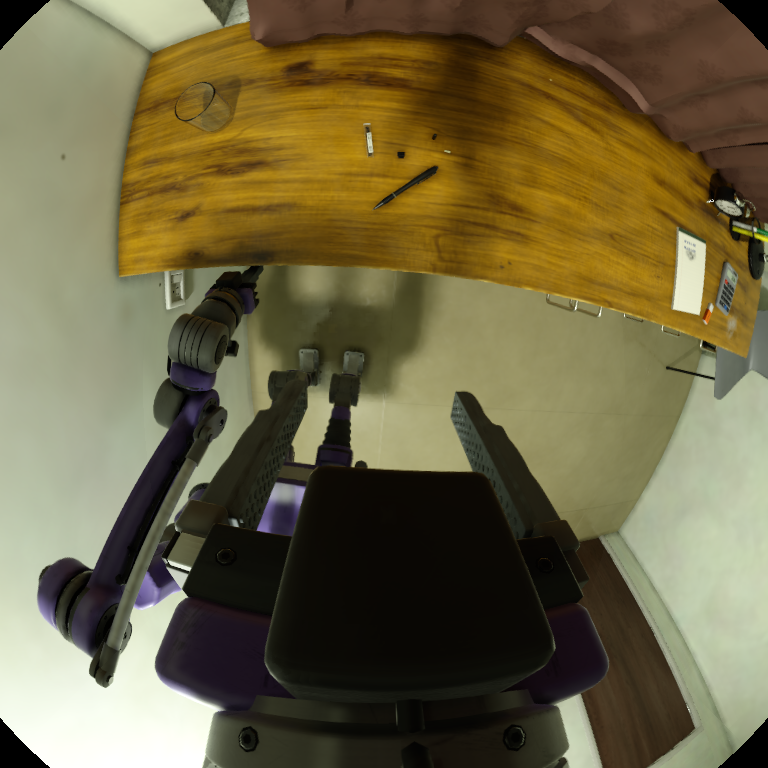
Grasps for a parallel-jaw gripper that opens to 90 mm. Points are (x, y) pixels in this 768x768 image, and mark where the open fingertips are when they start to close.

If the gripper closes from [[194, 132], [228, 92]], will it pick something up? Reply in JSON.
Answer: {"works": true}

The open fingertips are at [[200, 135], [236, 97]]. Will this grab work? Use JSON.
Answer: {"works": false, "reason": "slips"}

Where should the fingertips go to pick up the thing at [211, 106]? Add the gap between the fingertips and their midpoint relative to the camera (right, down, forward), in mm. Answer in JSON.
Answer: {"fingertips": [[192, 131], [228, 97]], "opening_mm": 85, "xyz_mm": [-293, -454, 312]}

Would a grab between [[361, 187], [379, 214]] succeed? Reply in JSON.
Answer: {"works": false, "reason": "slips"}

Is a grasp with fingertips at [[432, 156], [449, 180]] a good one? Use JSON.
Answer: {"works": false, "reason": "slips"}

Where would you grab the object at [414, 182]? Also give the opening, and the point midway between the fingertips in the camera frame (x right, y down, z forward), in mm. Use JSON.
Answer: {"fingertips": [[407, 172], [416, 195]], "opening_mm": 44, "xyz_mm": [46, -332, 433]}

